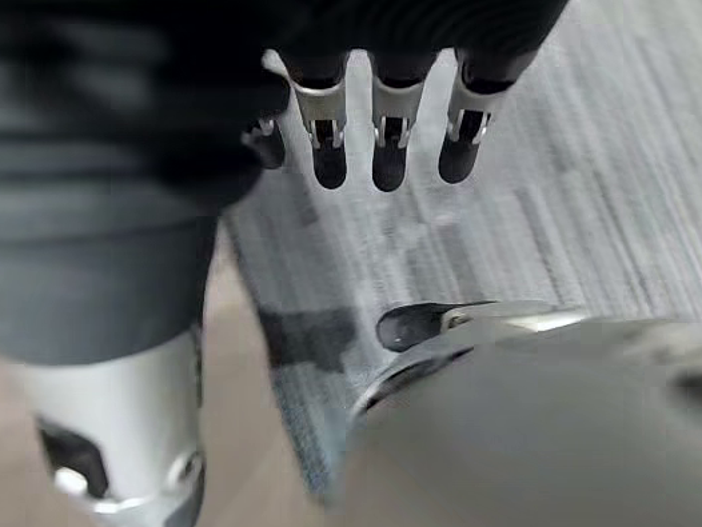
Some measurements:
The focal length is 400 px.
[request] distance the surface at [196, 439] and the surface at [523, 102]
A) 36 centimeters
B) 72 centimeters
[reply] B) 72 centimeters
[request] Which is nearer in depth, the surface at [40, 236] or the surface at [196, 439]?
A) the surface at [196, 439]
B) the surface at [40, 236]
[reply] B) the surface at [40, 236]
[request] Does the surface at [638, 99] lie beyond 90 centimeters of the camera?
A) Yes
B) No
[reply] B) No
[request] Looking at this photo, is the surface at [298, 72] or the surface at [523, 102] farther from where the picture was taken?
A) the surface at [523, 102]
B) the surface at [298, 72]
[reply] A) the surface at [523, 102]
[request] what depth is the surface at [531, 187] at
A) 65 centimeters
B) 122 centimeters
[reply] A) 65 centimeters
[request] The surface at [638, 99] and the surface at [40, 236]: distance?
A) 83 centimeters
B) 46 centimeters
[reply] A) 83 centimeters
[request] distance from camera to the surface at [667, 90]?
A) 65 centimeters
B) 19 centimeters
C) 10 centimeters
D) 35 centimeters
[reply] A) 65 centimeters
